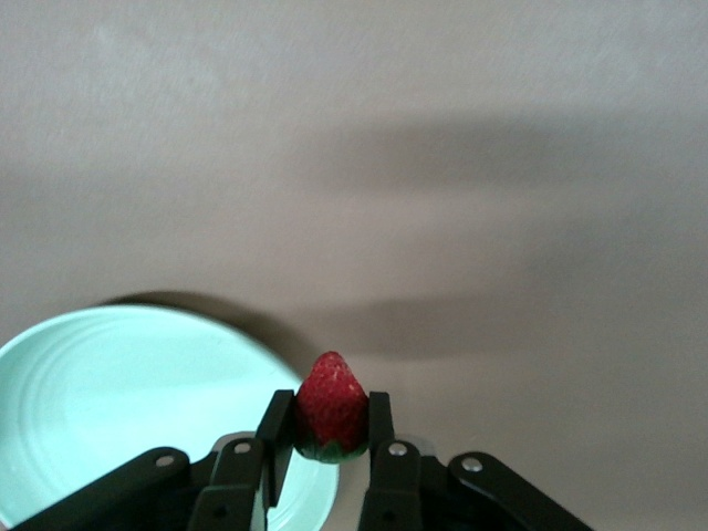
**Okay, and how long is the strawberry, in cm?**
4

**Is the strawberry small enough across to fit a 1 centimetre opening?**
no

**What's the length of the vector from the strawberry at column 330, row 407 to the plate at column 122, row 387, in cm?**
16

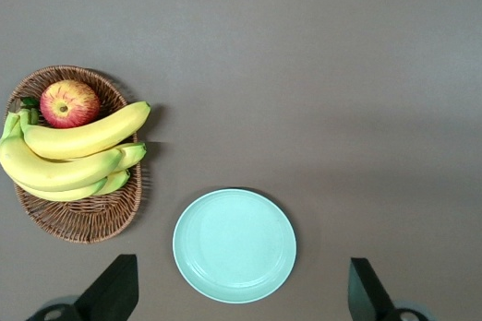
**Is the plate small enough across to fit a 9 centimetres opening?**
no

